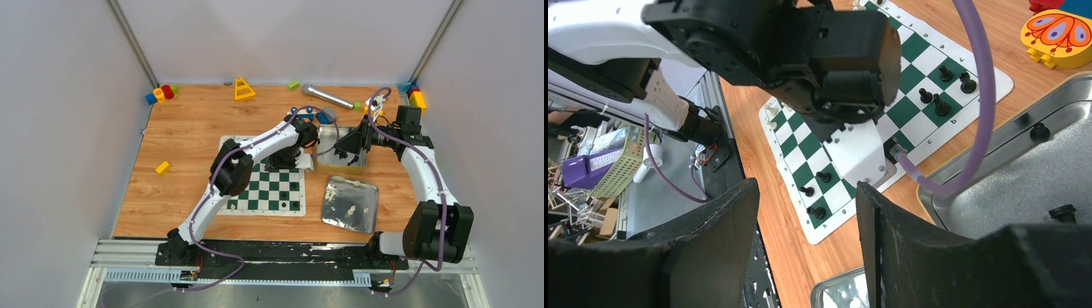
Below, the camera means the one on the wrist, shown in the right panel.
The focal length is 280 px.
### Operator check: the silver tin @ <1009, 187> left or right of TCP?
Right.

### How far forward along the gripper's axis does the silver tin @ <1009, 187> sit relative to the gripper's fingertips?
Approximately 2.8 inches.

